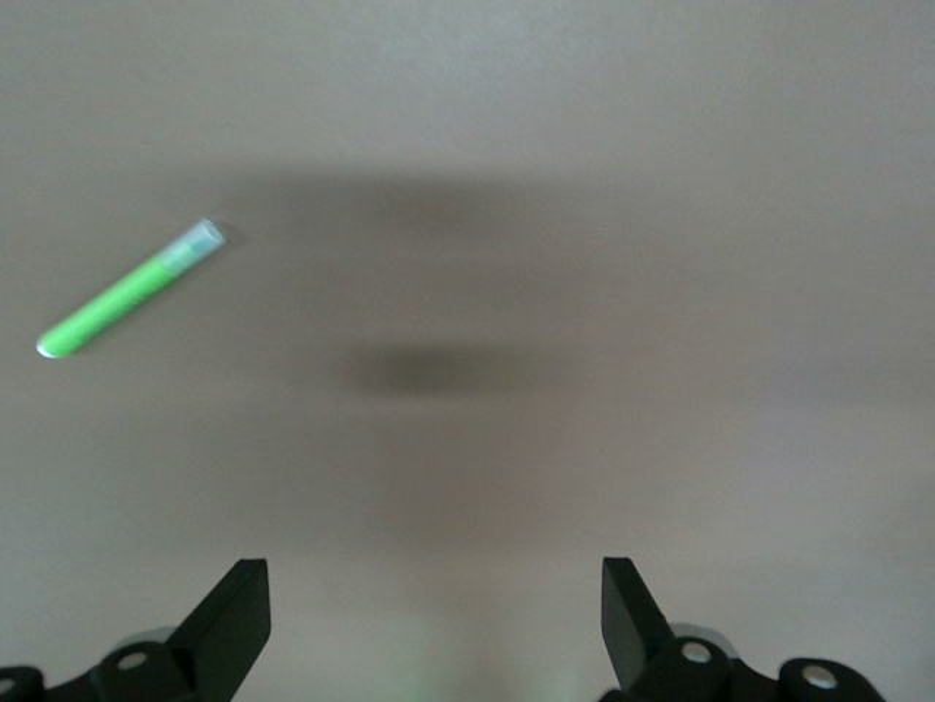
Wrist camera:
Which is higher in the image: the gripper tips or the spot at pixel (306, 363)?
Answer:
the spot at pixel (306, 363)
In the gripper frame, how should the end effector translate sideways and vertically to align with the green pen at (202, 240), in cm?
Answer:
left by 14.0, then up by 11.4
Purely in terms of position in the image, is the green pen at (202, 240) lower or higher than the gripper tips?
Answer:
higher
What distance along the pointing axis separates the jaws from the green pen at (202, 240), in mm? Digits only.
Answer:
160
